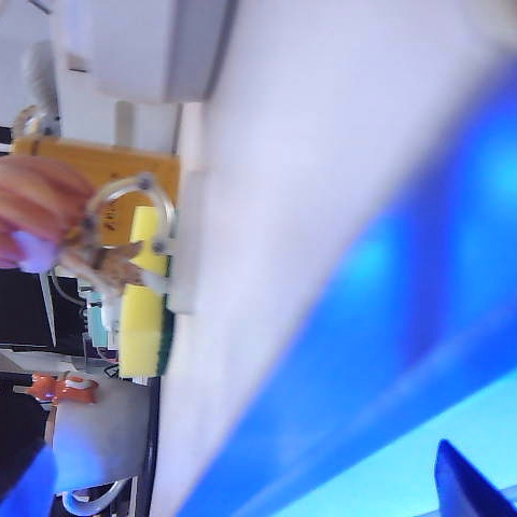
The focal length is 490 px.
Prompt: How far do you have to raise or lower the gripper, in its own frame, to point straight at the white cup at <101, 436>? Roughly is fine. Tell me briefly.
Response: Shift 261 millimeters down.

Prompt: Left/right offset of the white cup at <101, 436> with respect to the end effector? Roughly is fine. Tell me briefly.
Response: Best guess: 151 millimeters left.

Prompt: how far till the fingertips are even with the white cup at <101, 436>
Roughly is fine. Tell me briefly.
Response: It's 207 millimeters.

